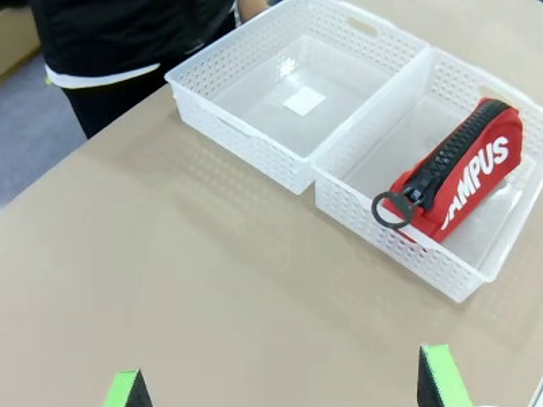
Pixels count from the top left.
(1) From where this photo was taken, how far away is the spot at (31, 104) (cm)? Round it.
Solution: Approximately 201 cm.
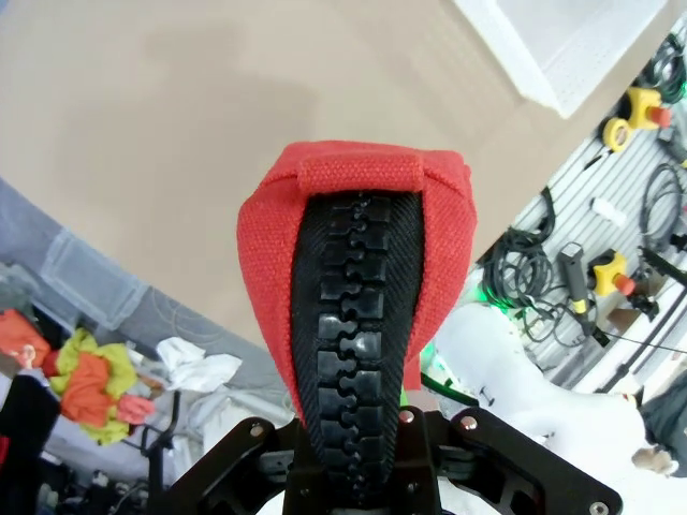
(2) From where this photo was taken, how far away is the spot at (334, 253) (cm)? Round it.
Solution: Approximately 8 cm.
